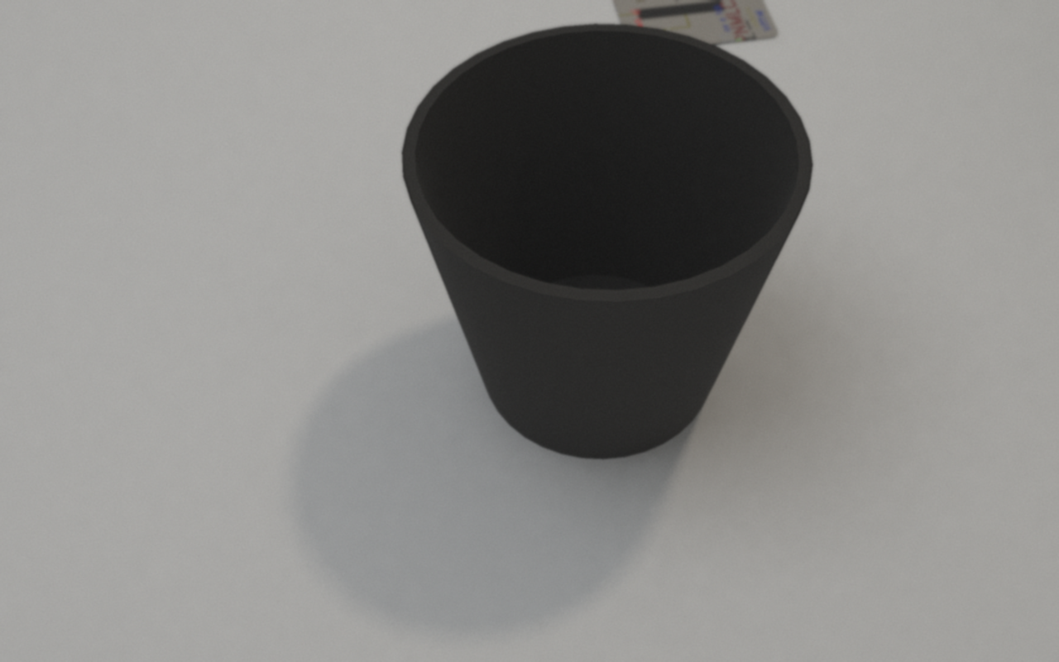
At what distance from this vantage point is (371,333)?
0.316 m

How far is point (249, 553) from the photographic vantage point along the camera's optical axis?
27.3 cm

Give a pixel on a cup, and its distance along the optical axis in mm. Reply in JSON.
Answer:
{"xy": [604, 208], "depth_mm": 308}

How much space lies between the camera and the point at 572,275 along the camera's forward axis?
0.322 m

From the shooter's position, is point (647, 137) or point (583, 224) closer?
point (647, 137)

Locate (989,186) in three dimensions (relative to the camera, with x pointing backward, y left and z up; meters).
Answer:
(-0.348, -0.143, 0.045)

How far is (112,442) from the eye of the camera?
295mm

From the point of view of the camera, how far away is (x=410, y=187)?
0.789 feet

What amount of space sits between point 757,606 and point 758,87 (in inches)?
4.77

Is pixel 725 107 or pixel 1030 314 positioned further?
pixel 1030 314

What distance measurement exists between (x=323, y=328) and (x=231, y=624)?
0.090 metres

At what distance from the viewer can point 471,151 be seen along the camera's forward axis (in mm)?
277

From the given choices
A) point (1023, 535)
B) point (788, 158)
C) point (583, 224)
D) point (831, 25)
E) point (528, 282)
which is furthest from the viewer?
point (831, 25)

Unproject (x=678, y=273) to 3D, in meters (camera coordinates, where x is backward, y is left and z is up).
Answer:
(-0.310, -0.041, 0.016)

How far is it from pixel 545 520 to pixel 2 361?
0.161 m

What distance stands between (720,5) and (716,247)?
154 mm

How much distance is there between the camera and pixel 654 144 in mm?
291

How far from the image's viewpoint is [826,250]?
1.091 ft
